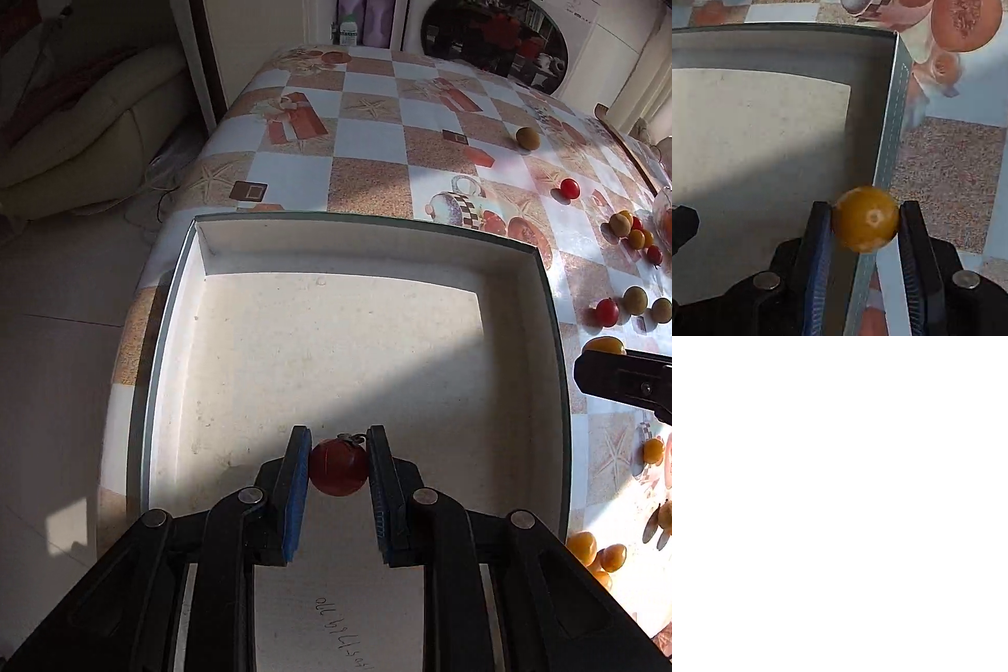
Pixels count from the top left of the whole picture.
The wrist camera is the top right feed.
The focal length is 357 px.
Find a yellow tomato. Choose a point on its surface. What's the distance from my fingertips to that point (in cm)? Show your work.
Where the fingertips would meet: at (866, 221), depth ~ 12.9 cm
Yellow tomato: at (865, 219), depth ~ 11.0 cm
Forward = object depth - fingertip depth = 11.0 - 12.9 = -1.9 cm
Right of the fingertips ~ 0.0 cm
Down from the fingertips ~ -0.6 cm
Total distance = sqrt(forward**2 + right**2 + down**2) = sqrt((-1.9)**2 + 0.0**2 + (-0.6)**2) = 2.0 cm
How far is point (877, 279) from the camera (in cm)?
18.2
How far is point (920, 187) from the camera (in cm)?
18.4
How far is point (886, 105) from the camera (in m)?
0.160
